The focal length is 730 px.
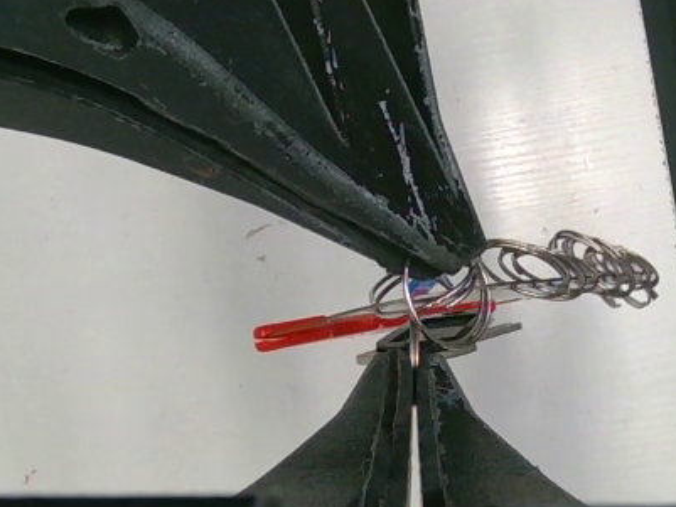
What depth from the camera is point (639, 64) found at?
38.1cm

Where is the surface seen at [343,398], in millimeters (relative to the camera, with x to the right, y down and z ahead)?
(4, 84, 426)

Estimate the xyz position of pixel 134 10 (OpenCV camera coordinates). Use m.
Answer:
(-0.028, -0.033, 0.106)

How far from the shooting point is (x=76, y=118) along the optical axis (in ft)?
0.410

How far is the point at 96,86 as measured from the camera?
0.119 meters

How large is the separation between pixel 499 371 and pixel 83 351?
0.256 meters

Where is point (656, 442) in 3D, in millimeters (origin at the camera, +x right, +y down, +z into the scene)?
(174, 103, 379)

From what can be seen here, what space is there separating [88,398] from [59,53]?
1.300 ft

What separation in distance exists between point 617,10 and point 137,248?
1.014 feet

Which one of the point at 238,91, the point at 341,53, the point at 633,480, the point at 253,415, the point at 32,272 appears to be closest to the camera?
the point at 238,91

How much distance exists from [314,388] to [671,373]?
202 mm

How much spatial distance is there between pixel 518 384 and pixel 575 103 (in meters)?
0.158

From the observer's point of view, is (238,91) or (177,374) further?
(177,374)

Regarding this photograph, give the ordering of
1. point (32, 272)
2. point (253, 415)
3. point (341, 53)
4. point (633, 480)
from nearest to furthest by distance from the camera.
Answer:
1. point (341, 53)
2. point (633, 480)
3. point (253, 415)
4. point (32, 272)

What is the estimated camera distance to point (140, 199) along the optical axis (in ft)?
1.506

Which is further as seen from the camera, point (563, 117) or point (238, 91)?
point (563, 117)

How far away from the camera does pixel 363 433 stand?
9.8 cm

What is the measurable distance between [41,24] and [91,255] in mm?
381

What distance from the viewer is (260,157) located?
126 millimetres

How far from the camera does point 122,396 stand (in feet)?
1.521

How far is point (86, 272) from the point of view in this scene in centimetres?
46.9

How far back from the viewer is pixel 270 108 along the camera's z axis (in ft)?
0.420

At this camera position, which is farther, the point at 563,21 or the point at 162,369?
the point at 162,369
